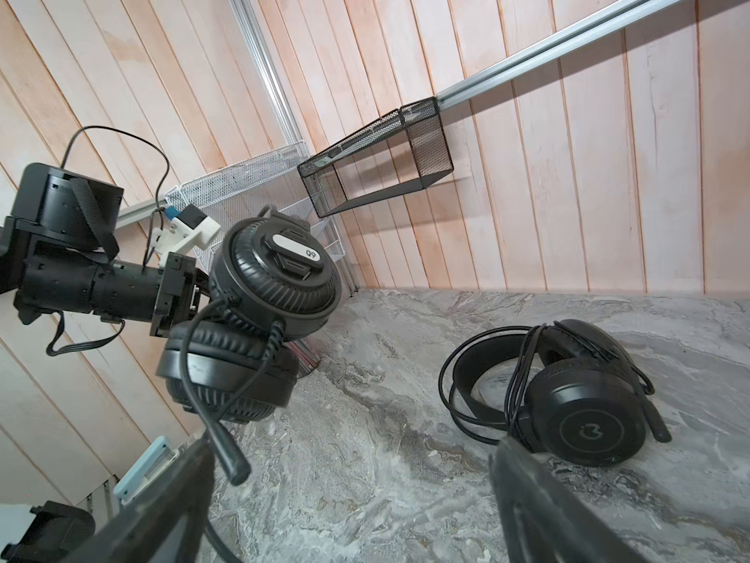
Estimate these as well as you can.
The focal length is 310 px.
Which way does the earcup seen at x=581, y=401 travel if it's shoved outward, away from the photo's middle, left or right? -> Right
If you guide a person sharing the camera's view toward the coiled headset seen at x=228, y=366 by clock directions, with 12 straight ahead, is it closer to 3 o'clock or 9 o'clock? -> 9 o'clock
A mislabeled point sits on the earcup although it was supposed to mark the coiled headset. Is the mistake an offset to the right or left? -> Right
